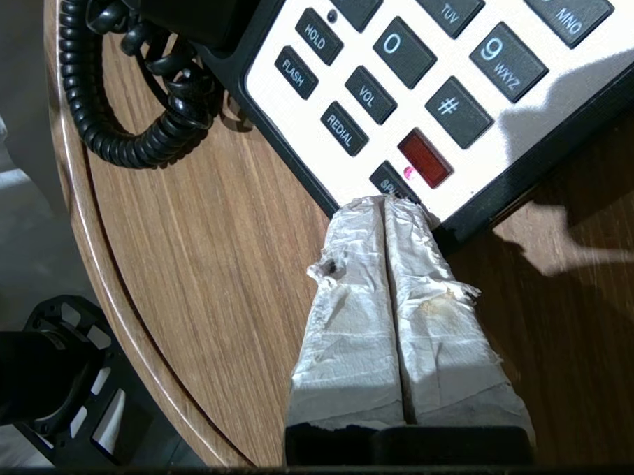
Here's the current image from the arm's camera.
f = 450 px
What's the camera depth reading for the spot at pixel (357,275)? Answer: The spot at pixel (357,275) is at a depth of 9.2 cm.
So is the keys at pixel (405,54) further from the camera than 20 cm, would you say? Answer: no
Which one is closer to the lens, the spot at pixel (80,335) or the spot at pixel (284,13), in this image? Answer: Checking the spot at pixel (80,335) against the spot at pixel (284,13), the one with less depth is the spot at pixel (284,13).
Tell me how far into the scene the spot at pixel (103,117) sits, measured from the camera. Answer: Measured from the camera, the spot at pixel (103,117) is 22.5 cm away.
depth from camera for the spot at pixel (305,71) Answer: The depth of the spot at pixel (305,71) is 12.9 cm.
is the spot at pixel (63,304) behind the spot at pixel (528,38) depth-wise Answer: yes
